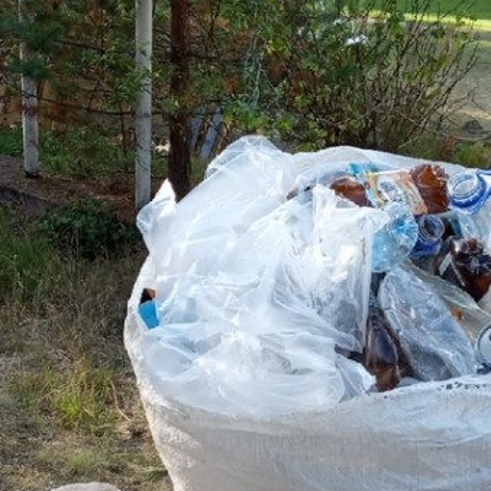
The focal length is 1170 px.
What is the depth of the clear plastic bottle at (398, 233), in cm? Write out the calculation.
Edges: (401, 204), (382, 273)
True span ~ 13.5 cm
Span in pixels = sqrt((401 - 382)**2 + (273 - 204)**2) = 72 px
Depth = focal length * true span / span in pixels = 1170 * 13.5 / 72 = 219.4 cm
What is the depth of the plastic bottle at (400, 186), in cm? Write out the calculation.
Edges: (367, 195), (447, 183)
True span ~ 17.0 cm
Span in pixels = sqrt((447 - 367)**2 + (195 - 183)**2) = 81 px
Depth = focal length * true span / span in pixels = 1170 * 17.0 / 81 = 245.6 cm
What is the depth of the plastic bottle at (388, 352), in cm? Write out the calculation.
Edges: (370, 304), (403, 381)
True span ~ 14.8 cm
Span in pixels = sqrt((403 - 370)**2 + (381 - 304)**2) = 84 px
Depth = focal length * true span / span in pixels = 1170 * 14.8 / 84 = 206.1 cm
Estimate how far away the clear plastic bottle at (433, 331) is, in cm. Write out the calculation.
Edges: (396, 266), (450, 380)
True span ~ 22.6 cm
Span in pixels = sqrt((450 - 396)**2 + (380 - 266)**2) = 126 px
Depth = focal length * true span / span in pixels = 1170 * 22.6 / 126 = 209.9 cm
